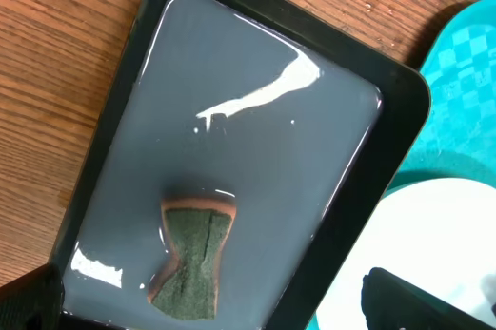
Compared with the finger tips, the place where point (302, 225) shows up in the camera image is higher.
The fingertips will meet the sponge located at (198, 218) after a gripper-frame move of 10 mm to the left, 47 mm down and 102 mm forward.
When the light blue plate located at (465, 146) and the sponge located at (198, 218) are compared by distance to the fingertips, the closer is the sponge.
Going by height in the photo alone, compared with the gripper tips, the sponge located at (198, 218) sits higher.
